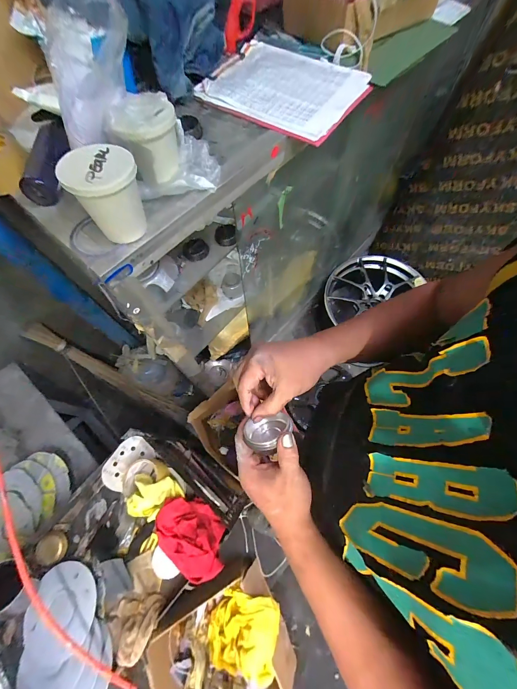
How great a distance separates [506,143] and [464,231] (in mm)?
405

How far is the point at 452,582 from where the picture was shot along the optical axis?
177 mm

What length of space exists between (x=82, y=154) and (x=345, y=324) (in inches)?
15.97

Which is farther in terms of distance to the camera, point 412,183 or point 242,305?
point 412,183

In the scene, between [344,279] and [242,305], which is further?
[344,279]

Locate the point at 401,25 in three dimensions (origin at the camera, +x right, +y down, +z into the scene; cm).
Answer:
(34.1, -76.3, 65.0)

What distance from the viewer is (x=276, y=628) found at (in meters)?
0.906

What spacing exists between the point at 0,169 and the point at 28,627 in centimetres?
84.2

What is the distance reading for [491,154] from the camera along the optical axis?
1211mm

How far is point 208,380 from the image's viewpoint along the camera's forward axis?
1.152 metres

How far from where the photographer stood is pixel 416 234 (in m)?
1.645

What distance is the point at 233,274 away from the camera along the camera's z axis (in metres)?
0.940

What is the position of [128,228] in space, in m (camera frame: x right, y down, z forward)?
(-0.189, -0.168, 0.395)

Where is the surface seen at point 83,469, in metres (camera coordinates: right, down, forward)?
(-0.491, 0.351, 0.765)

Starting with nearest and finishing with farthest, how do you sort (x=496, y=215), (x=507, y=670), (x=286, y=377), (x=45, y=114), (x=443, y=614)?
1. (x=507, y=670)
2. (x=443, y=614)
3. (x=286, y=377)
4. (x=45, y=114)
5. (x=496, y=215)

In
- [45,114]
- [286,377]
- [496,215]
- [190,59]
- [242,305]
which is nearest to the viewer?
[286,377]

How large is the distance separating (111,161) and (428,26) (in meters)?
0.957

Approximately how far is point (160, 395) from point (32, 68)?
1.054 meters

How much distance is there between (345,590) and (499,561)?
181mm

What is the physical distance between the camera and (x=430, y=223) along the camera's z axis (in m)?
1.582

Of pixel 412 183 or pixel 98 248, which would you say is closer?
pixel 98 248

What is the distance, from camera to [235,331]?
1.137 m

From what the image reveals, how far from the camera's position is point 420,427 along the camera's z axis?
0.255 metres
